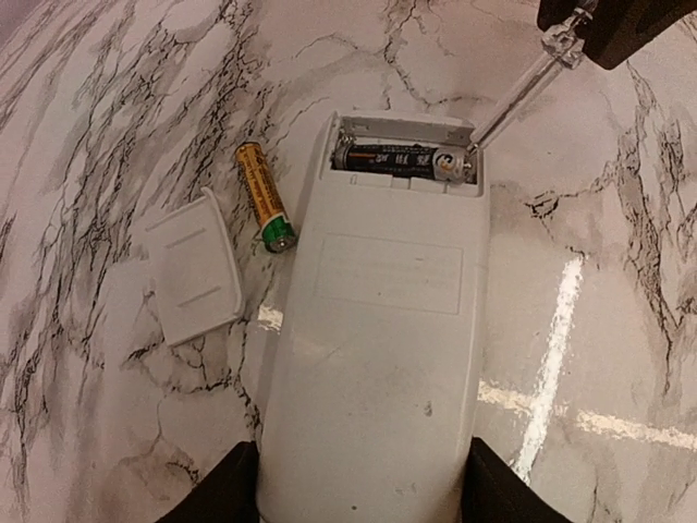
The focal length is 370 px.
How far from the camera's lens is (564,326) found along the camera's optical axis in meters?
0.102

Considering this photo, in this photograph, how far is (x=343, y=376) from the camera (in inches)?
3.44

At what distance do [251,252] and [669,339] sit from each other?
0.151 meters

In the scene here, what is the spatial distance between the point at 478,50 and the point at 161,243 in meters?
0.156

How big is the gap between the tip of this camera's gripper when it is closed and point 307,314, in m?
0.044

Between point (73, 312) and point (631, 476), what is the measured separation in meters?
0.220

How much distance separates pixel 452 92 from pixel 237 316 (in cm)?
11.6

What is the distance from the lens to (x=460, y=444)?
80 mm

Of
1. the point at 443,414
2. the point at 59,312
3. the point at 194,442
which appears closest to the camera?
the point at 443,414

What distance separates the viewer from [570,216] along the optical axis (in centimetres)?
11.2

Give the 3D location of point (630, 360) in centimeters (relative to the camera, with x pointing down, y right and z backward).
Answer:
(3.0, 9.1, -9.6)

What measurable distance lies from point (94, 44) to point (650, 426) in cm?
37.5

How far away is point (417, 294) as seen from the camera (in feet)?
0.302

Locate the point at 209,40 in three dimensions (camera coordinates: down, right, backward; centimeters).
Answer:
(-12.3, -7.8, -16.1)

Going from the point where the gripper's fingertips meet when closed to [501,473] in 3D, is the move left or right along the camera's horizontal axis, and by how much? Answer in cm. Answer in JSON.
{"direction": "right", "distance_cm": 3.2}

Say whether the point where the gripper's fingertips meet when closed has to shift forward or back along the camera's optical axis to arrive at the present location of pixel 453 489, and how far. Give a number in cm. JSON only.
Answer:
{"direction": "back", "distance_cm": 1.7}

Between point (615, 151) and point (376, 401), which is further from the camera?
point (615, 151)

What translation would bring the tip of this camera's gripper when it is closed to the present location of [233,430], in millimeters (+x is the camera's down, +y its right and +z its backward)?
(-2, -40, -11)

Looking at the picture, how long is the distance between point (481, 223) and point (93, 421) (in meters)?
0.154

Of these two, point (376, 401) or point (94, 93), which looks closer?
point (376, 401)

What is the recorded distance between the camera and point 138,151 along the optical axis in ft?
0.469

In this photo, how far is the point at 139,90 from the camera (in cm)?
15.7

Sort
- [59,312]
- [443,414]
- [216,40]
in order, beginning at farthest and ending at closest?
[216,40] > [59,312] > [443,414]

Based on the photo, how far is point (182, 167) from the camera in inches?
5.36

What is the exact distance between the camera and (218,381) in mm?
110

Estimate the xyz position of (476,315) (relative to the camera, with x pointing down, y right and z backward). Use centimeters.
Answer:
(1.2, 3.1, -9.0)
